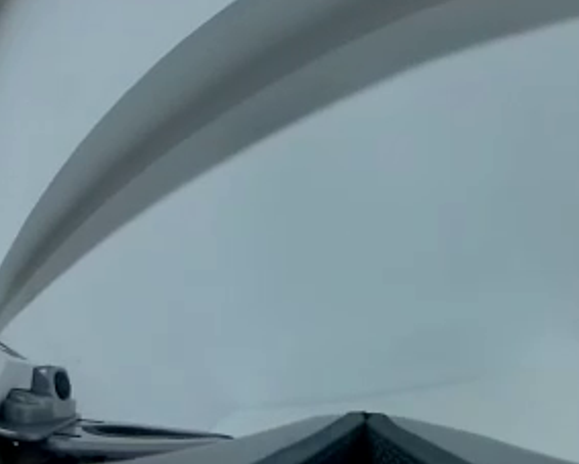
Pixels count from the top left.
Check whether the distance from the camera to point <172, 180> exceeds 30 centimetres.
yes

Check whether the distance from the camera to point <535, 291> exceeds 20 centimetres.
yes

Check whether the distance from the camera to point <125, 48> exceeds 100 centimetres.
no

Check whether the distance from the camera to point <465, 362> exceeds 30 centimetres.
yes

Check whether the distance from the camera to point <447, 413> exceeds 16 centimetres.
yes

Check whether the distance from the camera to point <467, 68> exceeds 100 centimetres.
no

